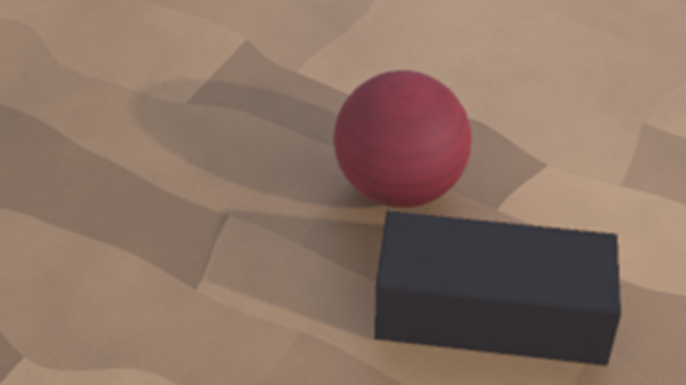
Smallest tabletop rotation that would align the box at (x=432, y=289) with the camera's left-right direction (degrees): 8
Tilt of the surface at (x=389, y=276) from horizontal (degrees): 2
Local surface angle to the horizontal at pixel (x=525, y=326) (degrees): 90
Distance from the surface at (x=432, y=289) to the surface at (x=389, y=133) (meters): 0.050
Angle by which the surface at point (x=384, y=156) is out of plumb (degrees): 29
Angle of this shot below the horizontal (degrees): 48
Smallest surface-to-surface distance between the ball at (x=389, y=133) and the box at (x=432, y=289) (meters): 0.011
